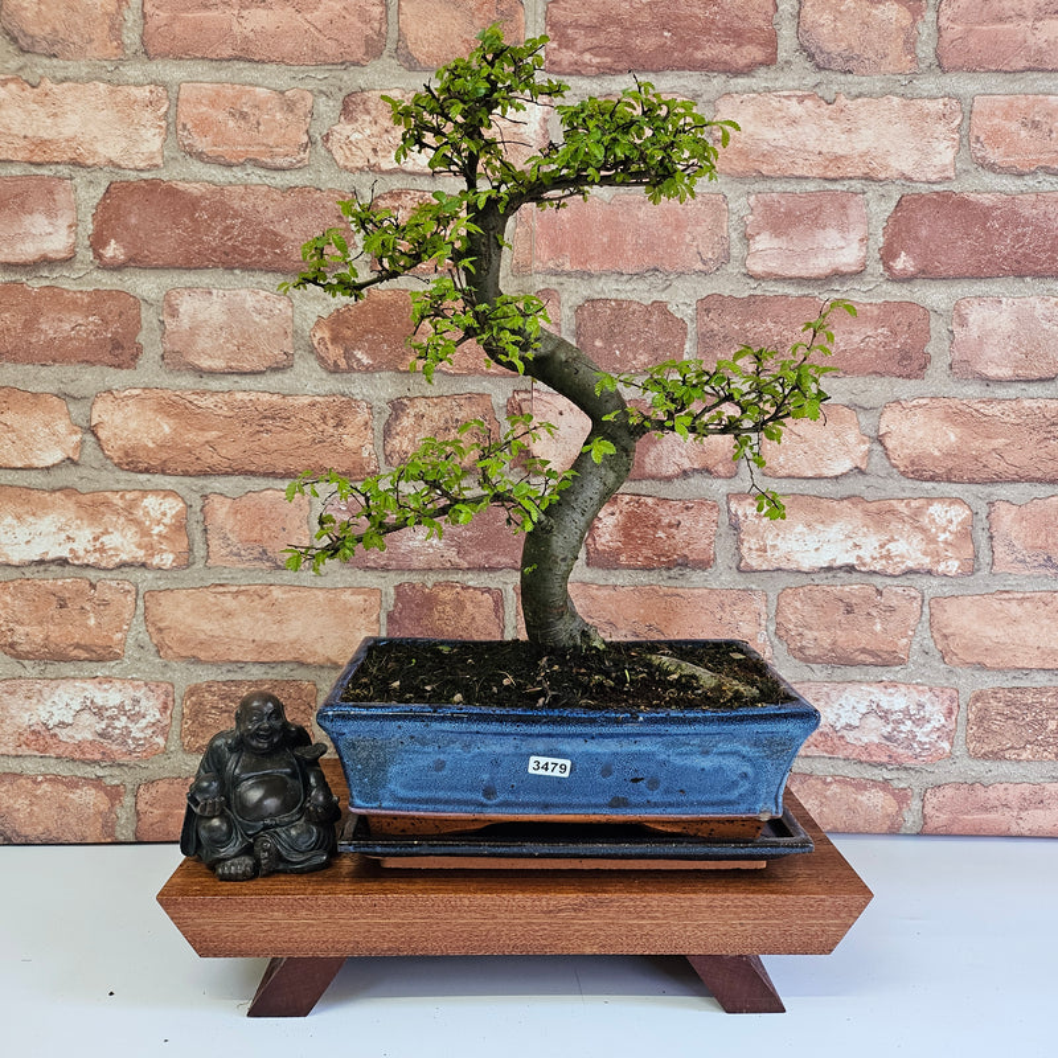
- the bronze statue_width (centimetres): 8
- the bronze statue at (261, 798) / the wooden display stand at (523, 917) distance (centimetres): 16
- true length of the dark drip tray (centimetres): 26
- the wooden display stand vs the blue glazed bonsai pot bigger: wooden display stand
